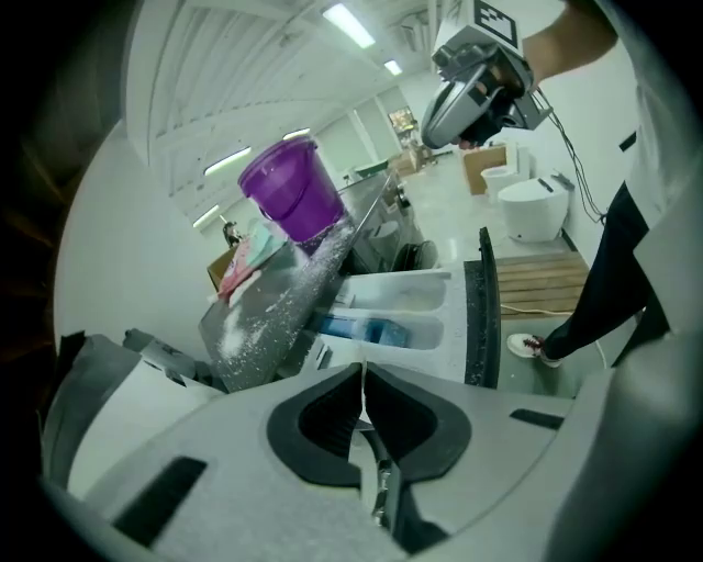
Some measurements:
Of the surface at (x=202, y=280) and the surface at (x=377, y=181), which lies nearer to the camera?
The surface at (x=377, y=181).
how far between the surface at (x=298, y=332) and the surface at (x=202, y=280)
1.475 meters.
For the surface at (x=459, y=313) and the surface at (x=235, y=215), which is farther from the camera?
The surface at (x=235, y=215).
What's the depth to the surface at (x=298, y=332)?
0.146 meters.
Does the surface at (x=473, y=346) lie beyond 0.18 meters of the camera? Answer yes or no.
No.
